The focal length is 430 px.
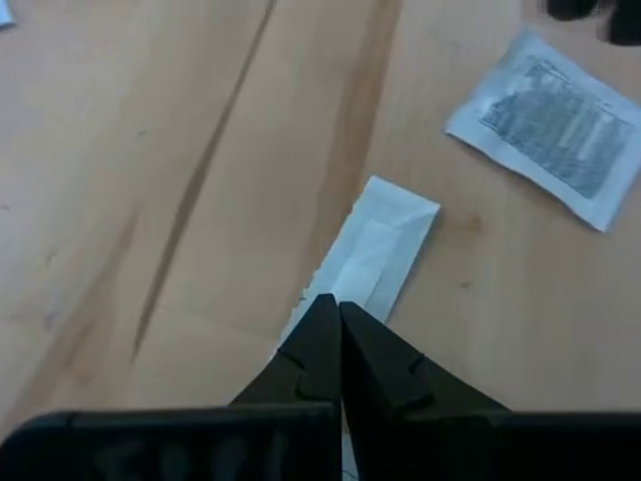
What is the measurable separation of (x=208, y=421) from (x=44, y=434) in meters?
0.014

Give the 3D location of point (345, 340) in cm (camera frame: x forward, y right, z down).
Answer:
(8.7, 0.5, 2.0)

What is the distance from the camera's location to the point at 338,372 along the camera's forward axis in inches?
2.81

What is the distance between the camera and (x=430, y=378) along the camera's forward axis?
0.224 ft

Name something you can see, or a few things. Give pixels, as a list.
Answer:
- narrow strip [377, 247]

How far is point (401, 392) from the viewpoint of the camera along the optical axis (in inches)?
2.55

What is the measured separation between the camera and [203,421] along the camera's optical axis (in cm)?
3.5

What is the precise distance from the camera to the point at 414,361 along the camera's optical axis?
7.5 cm

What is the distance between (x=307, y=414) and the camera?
3.7 cm

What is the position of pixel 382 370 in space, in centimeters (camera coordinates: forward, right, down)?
(7.2, 1.0, 2.2)

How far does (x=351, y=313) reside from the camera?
0.321 feet

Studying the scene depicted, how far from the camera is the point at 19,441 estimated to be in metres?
0.034
